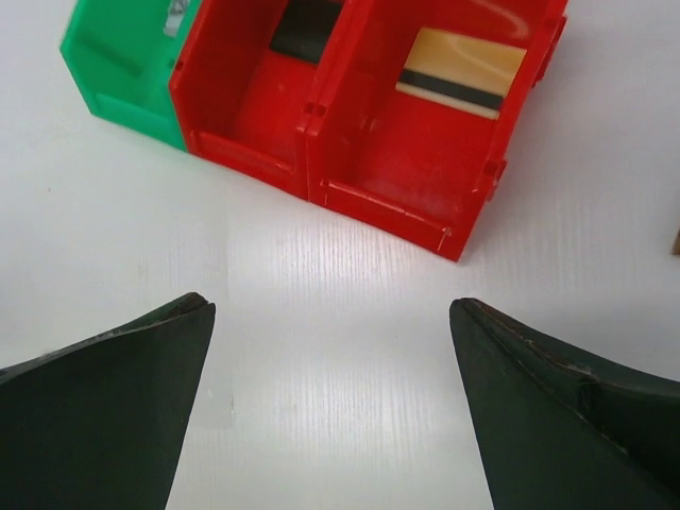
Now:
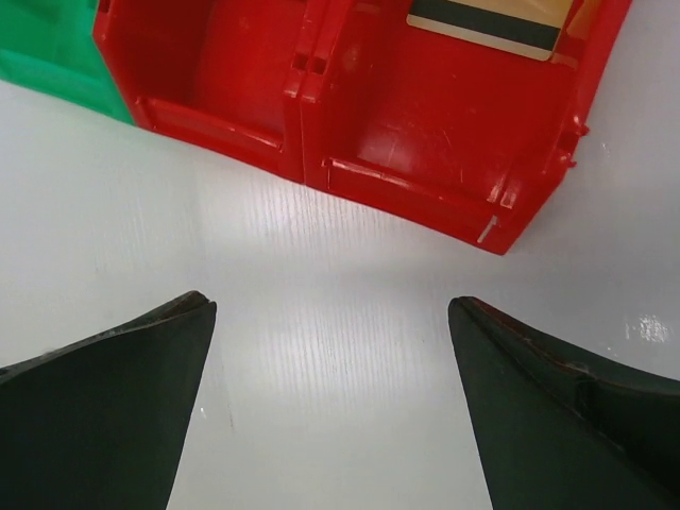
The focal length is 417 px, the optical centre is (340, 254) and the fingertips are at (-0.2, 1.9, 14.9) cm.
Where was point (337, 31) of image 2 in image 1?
[336, 87]
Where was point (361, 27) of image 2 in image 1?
[358, 87]
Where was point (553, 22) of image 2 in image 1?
[498, 92]
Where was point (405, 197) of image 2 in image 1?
[381, 212]
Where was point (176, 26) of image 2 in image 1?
[227, 82]
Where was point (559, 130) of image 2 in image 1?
[485, 160]
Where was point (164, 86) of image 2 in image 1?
[212, 124]
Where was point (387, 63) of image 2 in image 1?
[379, 117]
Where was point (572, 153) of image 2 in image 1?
[493, 178]
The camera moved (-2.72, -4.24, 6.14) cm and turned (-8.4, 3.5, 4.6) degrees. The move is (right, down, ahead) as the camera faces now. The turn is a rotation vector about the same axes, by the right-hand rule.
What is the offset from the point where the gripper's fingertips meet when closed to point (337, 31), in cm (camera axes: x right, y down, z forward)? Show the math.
Same point in image 1: (336, 87)
Lens distortion: small
With the camera's turn undone = (336, 87) rotated by (8.4, -3.5, -4.6) degrees = (292, 12)
Parallax in x = 292 - 337 = -45 px
Pixels from centre = 292 - 340 = -48 px
Depth = (focal length · move right - pixels from centre · move ahead) / parallax = (417 · (-2.72) - (-48) · 6.14) / (-45) = (-1134.24 - (-294.72)) / (-45) = -839.52 / (-45) = 18.7 cm
Right of the camera ≈ -0.1 cm
Down from the camera ≈ -10.2 cm
From the fingertips = (right, down, depth) - fingertips = (-0.1, -10.2, 18.7) - (-0.2, 1.9, 14.9) = (0.1, -12.1, 3.8) cm
Between the fingers? no
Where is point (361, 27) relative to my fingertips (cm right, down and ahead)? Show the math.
Same point in image 1: (358, 87)
Lens distortion: small
With the camera's turn undone = (358, 87) rotated by (8.4, -3.5, -4.6) degrees = (316, 11)
Parallax in x = 316 - 361 = -45 px
Pixels from centre = 316 - 340 = -24 px
Depth = (focal length · move right - pixels from centre · move ahead) / parallax = (417 · (-2.72) - (-24) · 6.14) / (-45) = (-1134.24 - (-147.36)) / (-45) = -986.88 / (-45) = 21.9 cm
Right of the camera = (x - centre x) · depth / focal length = (361 - 340) · 21.9 / 417 = 1.1 cm
Down from the camera = (y - centre y) · depth / focal length = (27 - 254) · 21.9 / 417 = -11.9 cm
From the fingertips = (right, down, depth) - fingertips = (1.1, -11.9, 21.9) - (-0.2, 1.9, 14.9) = (1.3, -13.8, 7.0) cm
Between the fingers? no
